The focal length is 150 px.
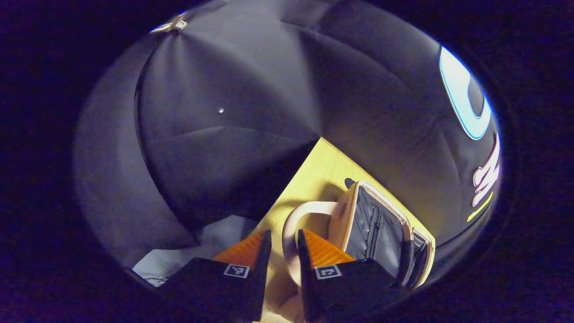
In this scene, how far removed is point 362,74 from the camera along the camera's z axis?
21.4 centimetres

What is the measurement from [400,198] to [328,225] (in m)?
0.38

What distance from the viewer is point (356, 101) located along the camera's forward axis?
0.27 m

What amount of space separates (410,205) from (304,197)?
0.47 meters

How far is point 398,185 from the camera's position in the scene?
36.9 cm

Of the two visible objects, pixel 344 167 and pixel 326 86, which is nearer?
pixel 326 86

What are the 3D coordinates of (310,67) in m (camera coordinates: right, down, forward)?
(0.046, -0.244, 0.249)

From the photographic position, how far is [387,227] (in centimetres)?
23.9

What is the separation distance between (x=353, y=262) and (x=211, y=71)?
0.35m

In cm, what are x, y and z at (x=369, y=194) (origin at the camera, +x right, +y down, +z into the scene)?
(15.9, 7.0, 25.6)

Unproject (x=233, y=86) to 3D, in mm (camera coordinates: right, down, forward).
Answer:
(-115, -179, 240)

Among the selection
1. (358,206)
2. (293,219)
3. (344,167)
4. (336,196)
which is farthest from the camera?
(344,167)

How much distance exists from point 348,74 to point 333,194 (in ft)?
0.97

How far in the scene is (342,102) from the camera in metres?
0.30

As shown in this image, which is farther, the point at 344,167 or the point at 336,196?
the point at 344,167

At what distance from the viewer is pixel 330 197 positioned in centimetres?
28.4

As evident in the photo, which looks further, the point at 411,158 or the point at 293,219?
the point at 411,158

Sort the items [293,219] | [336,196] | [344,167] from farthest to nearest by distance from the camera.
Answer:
[344,167] → [336,196] → [293,219]

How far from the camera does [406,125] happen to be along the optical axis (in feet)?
0.78

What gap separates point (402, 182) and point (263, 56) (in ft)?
1.74

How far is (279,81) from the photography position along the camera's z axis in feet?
0.86

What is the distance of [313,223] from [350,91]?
0.31 metres

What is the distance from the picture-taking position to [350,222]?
170 millimetres
